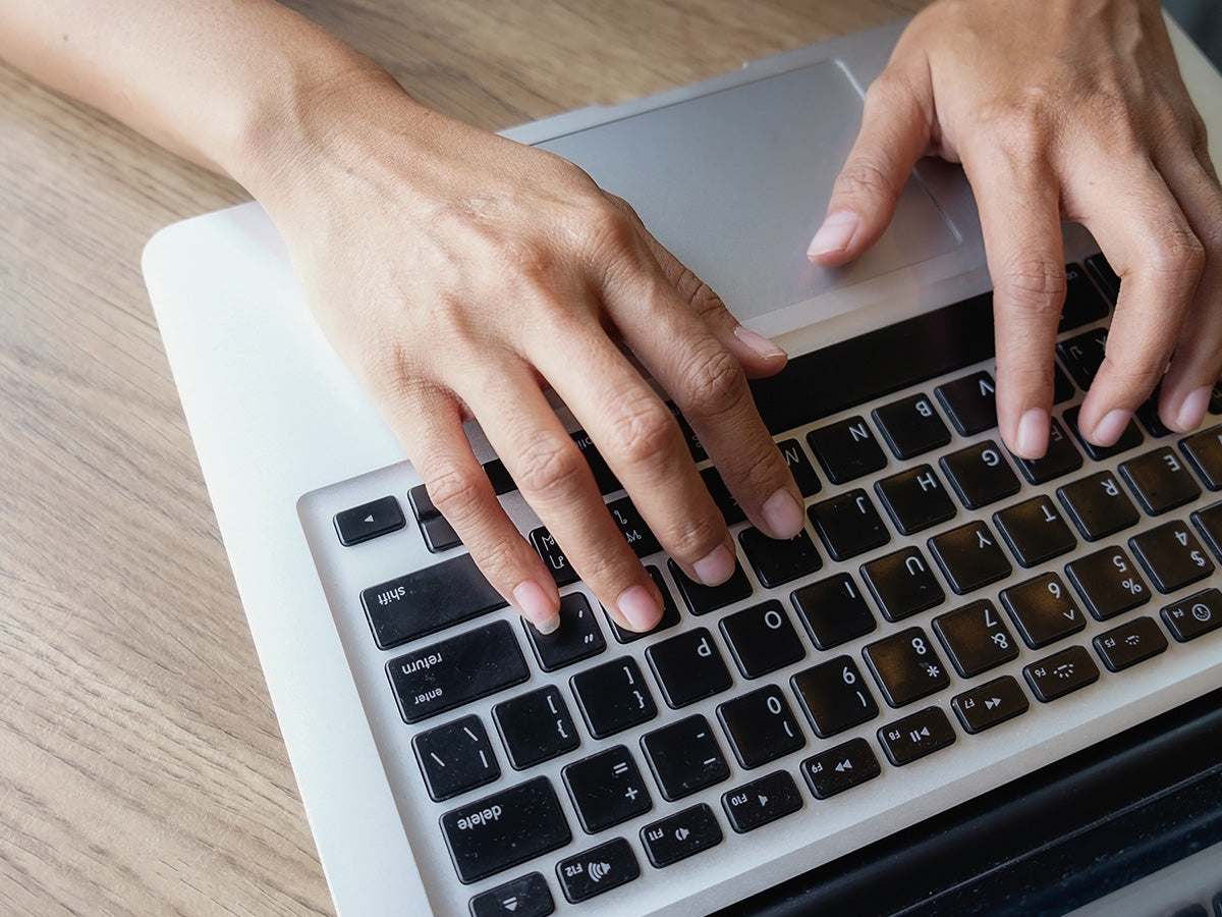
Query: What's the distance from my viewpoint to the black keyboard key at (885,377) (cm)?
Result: 40.9 cm
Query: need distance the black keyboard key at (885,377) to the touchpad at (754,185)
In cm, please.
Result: 7.0 cm
